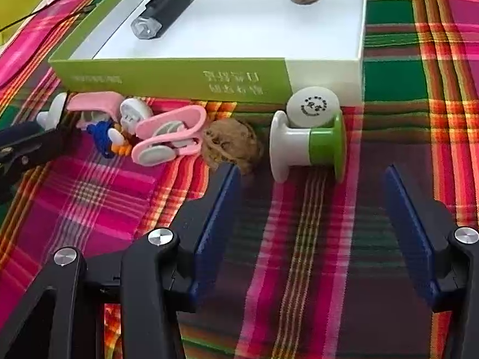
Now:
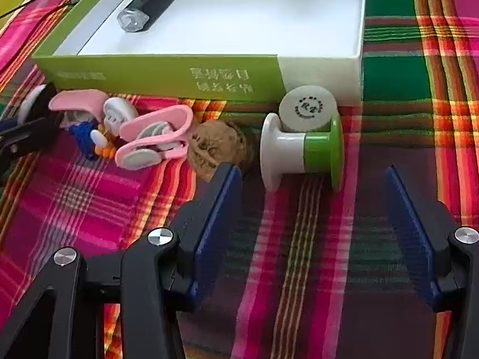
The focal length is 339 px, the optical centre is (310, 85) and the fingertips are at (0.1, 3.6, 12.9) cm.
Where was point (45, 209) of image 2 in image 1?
[61, 205]
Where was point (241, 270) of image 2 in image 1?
[250, 256]
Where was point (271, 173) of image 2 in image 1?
[279, 166]
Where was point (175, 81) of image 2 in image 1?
[188, 84]
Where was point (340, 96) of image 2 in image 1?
[343, 97]
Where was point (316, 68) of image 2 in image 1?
[320, 71]
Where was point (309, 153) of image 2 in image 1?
[314, 148]
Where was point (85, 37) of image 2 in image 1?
[100, 43]
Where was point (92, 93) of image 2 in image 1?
[108, 94]
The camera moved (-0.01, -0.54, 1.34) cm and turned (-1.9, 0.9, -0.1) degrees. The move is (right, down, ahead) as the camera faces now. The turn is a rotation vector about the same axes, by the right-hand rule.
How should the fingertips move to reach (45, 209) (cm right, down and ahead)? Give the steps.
Same point in image 1: (61, 205)
Lens distortion: too large to triangulate
Estimated depth ≈ 14.4 cm
Right of the camera ≈ -15.6 cm
Down from the camera ≈ 7.3 cm
From the fingertips = (right, down, depth) − fingertips = (-15.6, 7.3, 14.4) − (0.1, 3.6, 12.9) = (-15.7, 3.7, 1.5) cm
Would closing now pinch that exact spot? no
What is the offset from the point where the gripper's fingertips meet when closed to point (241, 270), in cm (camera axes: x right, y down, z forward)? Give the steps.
Same point in image 1: (250, 256)
Lens distortion: too large to triangulate
Estimated depth ≈ 12.1 cm
Right of the camera ≈ -2.8 cm
Down from the camera ≈ 7.5 cm
From the fingertips = (right, down, depth) − fingertips = (-2.8, 7.5, 12.1) − (0.1, 3.6, 12.9) = (-2.9, 3.9, -0.8) cm
Would closing now pinch that exact spot? no
